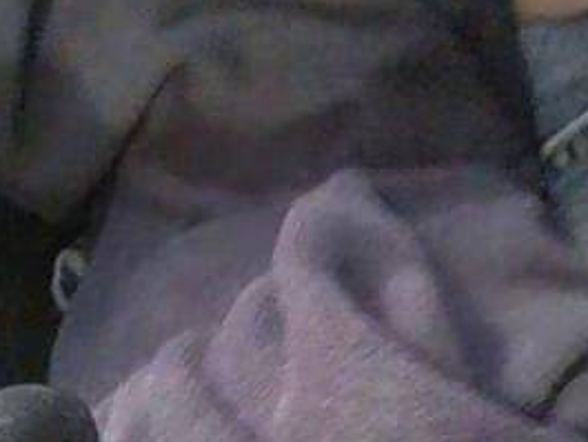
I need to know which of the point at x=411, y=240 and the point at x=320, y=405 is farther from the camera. the point at x=411, y=240
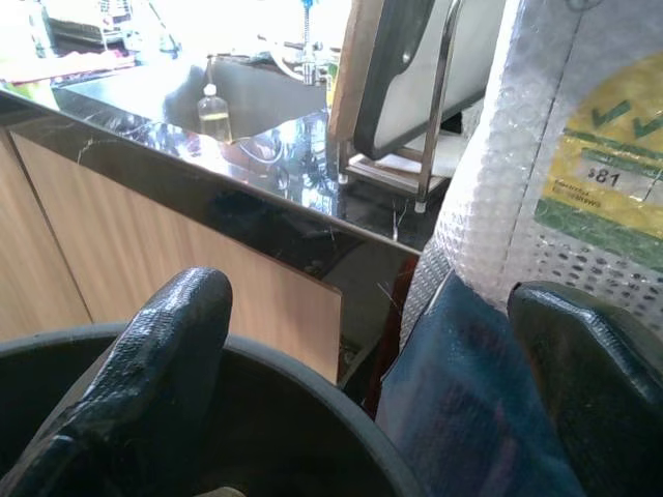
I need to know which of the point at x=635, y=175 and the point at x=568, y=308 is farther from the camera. the point at x=635, y=175
